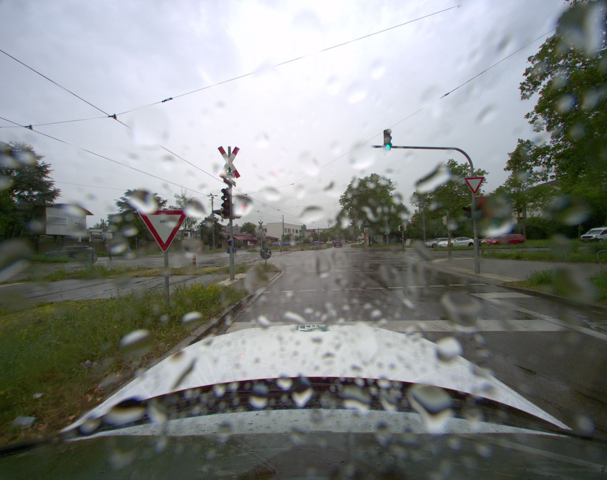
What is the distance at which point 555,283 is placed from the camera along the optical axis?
5718mm

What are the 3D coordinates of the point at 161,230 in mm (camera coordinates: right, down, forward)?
(-2594, -148, 4010)

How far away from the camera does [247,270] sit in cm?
1109

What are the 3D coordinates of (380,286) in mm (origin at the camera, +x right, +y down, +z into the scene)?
(2291, 1498, 7125)

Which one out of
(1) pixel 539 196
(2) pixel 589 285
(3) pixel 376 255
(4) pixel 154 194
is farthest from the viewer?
(4) pixel 154 194

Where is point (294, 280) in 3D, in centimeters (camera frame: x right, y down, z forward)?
(-52, 156, 862)

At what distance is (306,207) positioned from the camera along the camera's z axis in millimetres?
35926

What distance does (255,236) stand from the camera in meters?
69.0

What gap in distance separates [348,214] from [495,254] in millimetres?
41665

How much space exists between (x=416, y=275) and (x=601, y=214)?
6875 centimetres

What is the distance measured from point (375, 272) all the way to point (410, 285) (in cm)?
294

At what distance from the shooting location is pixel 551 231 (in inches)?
2017

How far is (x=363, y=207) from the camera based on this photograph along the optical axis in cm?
4995

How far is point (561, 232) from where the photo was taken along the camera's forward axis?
51.1 metres

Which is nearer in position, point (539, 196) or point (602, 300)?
point (602, 300)

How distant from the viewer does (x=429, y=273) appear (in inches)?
383

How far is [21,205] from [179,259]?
42.6 meters

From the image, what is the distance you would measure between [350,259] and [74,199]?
49.2 feet

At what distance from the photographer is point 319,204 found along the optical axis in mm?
35860

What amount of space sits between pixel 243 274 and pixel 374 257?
11435mm

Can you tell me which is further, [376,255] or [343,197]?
[343,197]

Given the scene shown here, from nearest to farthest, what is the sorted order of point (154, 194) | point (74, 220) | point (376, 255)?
point (376, 255) → point (74, 220) → point (154, 194)

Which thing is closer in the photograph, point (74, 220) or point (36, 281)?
point (36, 281)
